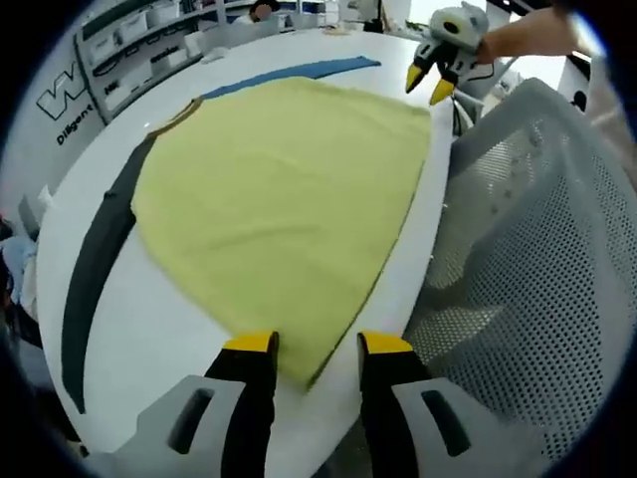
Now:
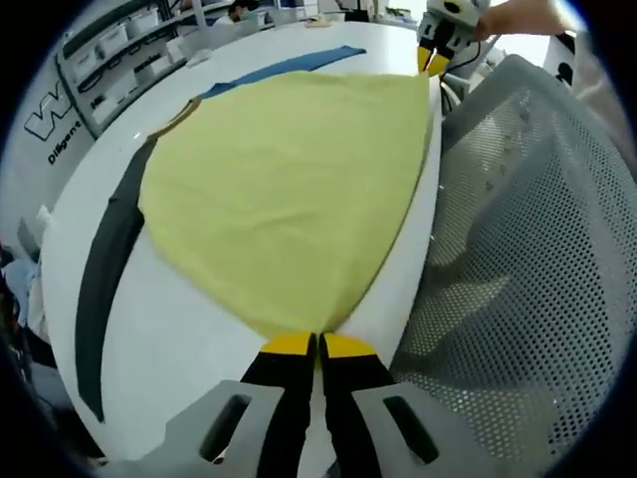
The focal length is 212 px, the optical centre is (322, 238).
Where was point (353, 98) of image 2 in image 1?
[357, 108]
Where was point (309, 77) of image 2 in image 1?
[312, 85]
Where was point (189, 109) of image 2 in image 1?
[191, 108]
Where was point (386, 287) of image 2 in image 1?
[378, 308]
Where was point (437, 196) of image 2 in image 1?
[441, 214]
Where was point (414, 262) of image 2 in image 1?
[409, 283]
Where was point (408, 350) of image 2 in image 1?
hidden
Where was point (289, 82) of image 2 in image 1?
[293, 88]
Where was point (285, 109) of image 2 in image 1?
[286, 115]
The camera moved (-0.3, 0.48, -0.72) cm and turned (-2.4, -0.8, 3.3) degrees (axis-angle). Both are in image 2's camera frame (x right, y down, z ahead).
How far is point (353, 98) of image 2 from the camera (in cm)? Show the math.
Same point in image 1: (357, 108)
Lens distortion: too large to triangulate
Estimated depth ≈ 25.3 cm
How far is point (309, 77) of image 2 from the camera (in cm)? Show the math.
Same point in image 1: (312, 85)
Lens distortion: too large to triangulate
Estimated depth ≈ 28.3 cm
